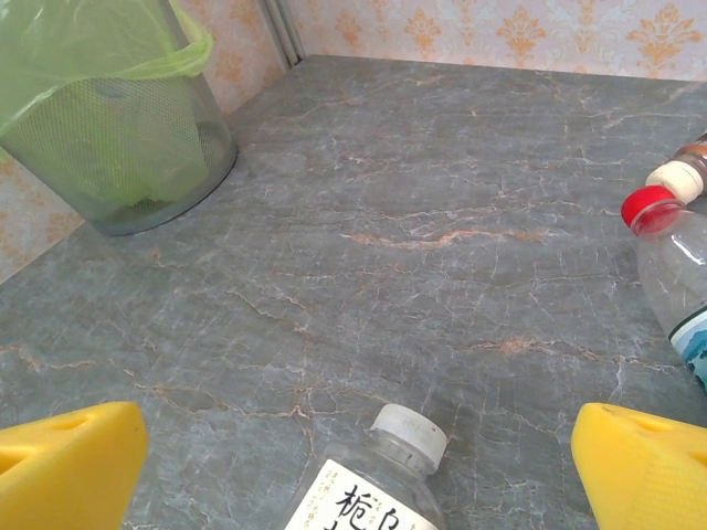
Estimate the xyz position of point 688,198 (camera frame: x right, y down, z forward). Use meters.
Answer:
(0.233, -0.045, 0.301)

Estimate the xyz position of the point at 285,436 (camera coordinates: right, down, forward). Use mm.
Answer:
(-48, 116, 284)

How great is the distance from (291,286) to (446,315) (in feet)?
0.455

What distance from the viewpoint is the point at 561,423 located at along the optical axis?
0.243 meters

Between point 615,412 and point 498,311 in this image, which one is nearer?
point 615,412

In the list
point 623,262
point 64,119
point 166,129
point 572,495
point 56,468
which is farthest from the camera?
point 166,129

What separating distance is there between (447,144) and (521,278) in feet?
0.640

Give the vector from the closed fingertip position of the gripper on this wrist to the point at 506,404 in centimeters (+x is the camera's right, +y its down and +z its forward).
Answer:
(8.9, 5.1, 16.5)

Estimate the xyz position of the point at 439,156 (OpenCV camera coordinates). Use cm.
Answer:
(8.3, -10.8, 44.1)

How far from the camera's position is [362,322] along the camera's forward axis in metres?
0.329

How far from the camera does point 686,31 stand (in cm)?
39.6

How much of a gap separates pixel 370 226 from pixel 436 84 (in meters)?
0.256

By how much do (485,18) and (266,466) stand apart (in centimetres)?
52.8

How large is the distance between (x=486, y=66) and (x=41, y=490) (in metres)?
0.589

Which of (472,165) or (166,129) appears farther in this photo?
(166,129)

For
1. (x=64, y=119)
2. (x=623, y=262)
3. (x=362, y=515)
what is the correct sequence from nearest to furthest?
(x=362, y=515)
(x=623, y=262)
(x=64, y=119)

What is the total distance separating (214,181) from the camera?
51.5 centimetres

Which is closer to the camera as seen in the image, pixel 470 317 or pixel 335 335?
pixel 470 317

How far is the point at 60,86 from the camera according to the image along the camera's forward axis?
0.363 metres

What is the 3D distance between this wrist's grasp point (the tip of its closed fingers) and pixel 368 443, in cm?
15.2

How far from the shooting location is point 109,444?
0.267ft

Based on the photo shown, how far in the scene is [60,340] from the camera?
1.358 ft

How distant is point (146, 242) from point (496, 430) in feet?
1.364

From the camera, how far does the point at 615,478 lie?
80mm

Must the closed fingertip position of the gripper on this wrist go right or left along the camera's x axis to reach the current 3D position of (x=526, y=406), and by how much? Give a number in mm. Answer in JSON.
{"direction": "right", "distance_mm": 99}

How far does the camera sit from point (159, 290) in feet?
1.384

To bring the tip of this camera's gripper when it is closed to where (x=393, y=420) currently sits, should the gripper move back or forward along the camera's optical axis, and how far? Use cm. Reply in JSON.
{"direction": "forward", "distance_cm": 13.4}
